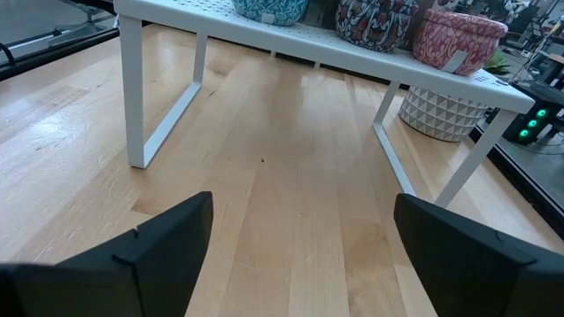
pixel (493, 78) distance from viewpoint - 25.2 centimetres.
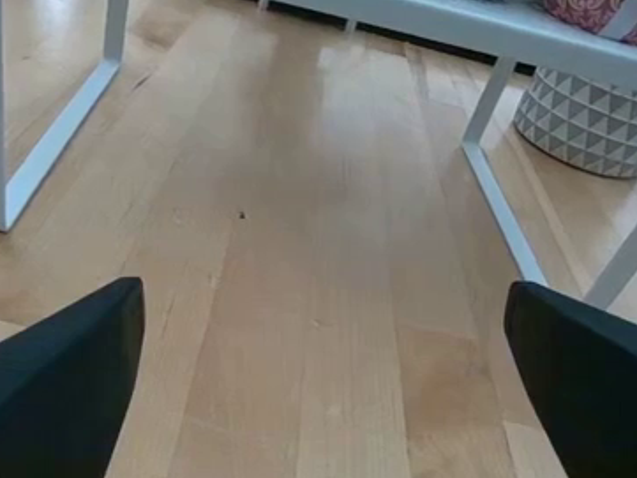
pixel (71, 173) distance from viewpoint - 32.4 centimetres.
